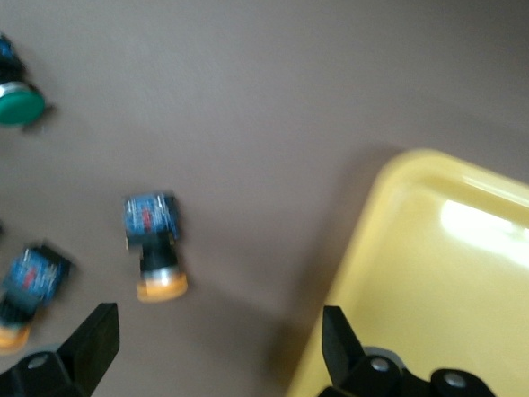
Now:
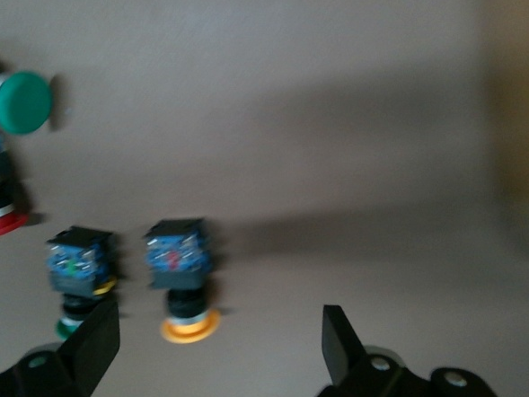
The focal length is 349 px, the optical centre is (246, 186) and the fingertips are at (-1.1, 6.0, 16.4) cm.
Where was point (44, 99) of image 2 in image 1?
[33, 113]
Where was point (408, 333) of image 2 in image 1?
out of view
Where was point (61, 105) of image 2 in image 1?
[43, 122]
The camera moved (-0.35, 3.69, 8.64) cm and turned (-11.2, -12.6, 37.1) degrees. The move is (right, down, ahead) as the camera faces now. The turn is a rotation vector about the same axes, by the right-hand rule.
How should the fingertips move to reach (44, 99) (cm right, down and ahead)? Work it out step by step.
Match in image 1: (33, 113)
Lens distortion: small
Without the rotation = (33, 113) rotated by (11.2, 12.6, -37.1) degrees = (99, 167)
Parallax in y = 167 - 99 = 68 px
Pixels from centre = 167 - 186 = -19 px
Depth = (focal length × move down - pixels from centre × move ahead) / parallax = (349 × 3.69 - (-19) × 8.64) / 68 = (1287.81 - (-164.16)) / 68 = 1451.97 / 68 = 21.4 cm
Right of the camera ≈ -12.6 cm
Down from the camera ≈ -5.4 cm
From the fingertips = (right, down, depth) - fingertips = (-12.6, -5.4, 21.4) - (-1.1, 6.0, 16.4) = (-11.5, -11.4, 5.0) cm
Would closing now pinch that exact spot? no
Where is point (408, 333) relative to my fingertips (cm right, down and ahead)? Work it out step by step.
Match in image 1: out of view, so can't triangulate
Depth by eye ≈ 24.1 cm
Right of the camera ≈ 11.3 cm
Down from the camera ≈ 10.3 cm
From the fingertips = (right, down, depth) - fingertips = (11.3, 10.3, 24.1) - (-1.1, 6.0, 16.4) = (12.4, 4.3, 7.7) cm
Would closing now pinch that exact spot? no
